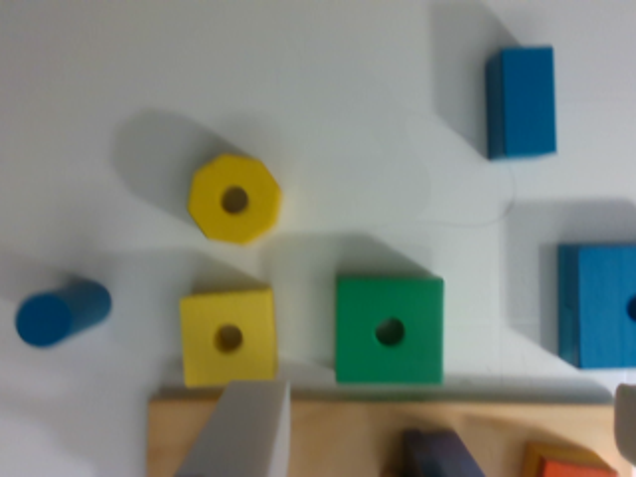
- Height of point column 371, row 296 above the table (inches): 1.1
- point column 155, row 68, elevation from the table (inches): 0.0
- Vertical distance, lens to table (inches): 14.4
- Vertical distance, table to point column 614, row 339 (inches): 1.1
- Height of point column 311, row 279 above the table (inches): 0.0
